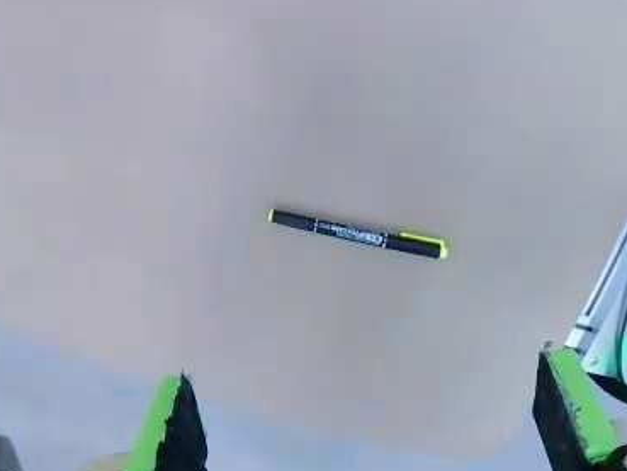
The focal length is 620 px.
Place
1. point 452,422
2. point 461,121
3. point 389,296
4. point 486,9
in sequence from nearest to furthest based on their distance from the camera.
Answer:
point 486,9 → point 461,121 → point 389,296 → point 452,422

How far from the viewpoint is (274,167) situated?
1.434ft

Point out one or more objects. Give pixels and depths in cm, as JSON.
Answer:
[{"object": "pen", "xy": [357, 235], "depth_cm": 44.5}]

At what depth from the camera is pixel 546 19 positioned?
38.6 cm

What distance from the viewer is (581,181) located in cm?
42.9

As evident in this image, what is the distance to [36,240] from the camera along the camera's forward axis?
1.549 ft

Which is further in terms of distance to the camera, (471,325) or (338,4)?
(471,325)

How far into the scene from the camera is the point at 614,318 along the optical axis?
2.052ft

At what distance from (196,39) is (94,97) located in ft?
0.292

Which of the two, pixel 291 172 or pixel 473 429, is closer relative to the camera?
pixel 291 172

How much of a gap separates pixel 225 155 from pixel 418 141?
5.44 inches

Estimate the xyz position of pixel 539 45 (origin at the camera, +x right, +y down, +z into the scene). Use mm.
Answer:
(157, -130, 393)

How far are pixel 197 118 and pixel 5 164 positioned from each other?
0.168 metres

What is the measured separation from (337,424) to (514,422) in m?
0.158

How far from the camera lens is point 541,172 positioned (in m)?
0.428

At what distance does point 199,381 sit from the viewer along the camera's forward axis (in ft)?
1.689

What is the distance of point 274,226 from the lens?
0.455 m

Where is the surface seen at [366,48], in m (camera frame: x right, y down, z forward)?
(0.035, -0.126, 0.401)
